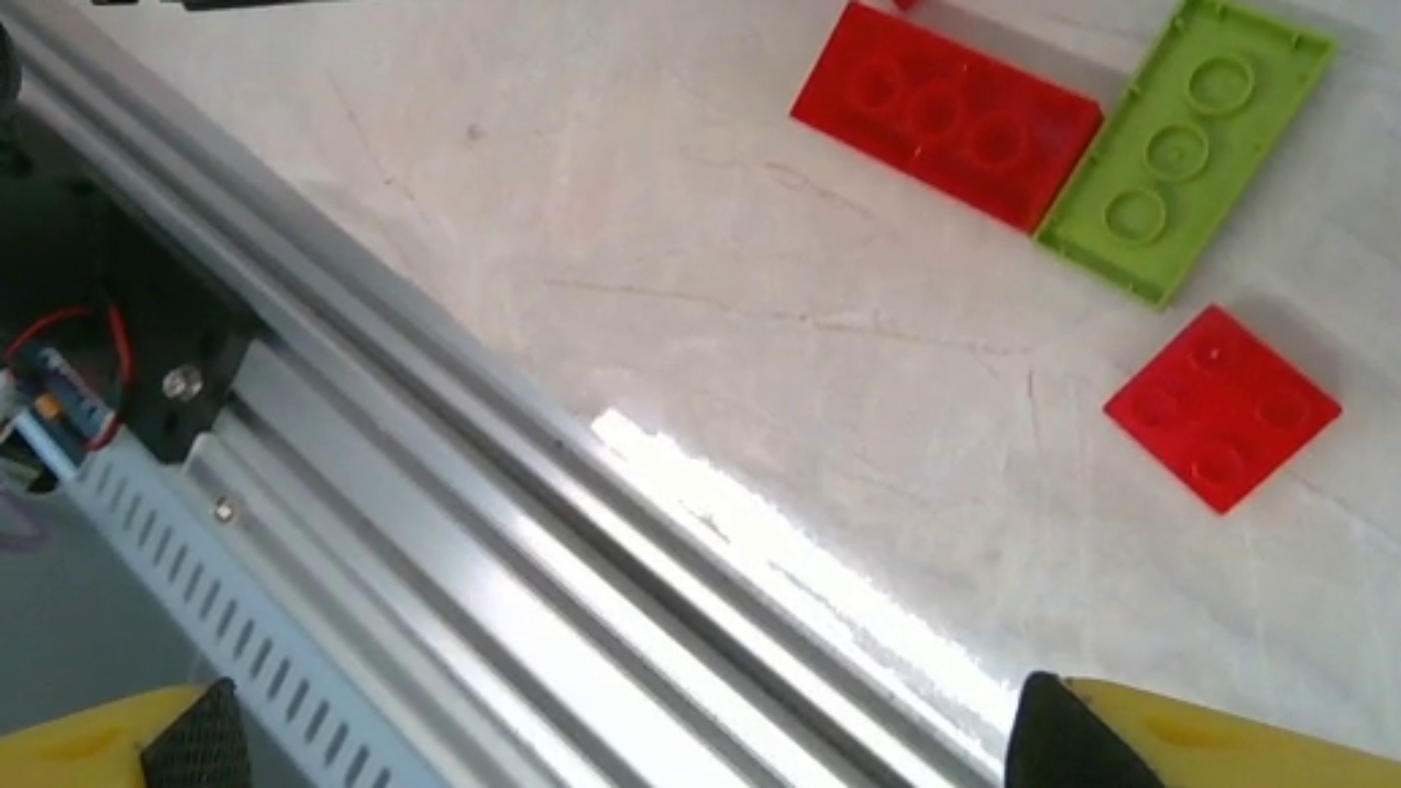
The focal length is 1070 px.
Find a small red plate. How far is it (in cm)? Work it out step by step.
Location: (1223, 403)
Opposite edges: (1165, 466), (1277, 354)
Size in pixels = √((1277 − 1165)² + (466 − 354)²) = 158 px
Physical size ≈ 3.1 cm
Distance = focal length × physical size / size in pixels = 1070 × 3.1 / 158 = 21.0 cm
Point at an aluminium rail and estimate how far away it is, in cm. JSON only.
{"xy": [568, 577], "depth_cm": 31.5}
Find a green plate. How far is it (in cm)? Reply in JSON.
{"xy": [1185, 148], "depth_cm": 23.0}
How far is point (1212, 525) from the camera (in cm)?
23.1
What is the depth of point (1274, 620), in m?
0.224
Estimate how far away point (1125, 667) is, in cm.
23.9
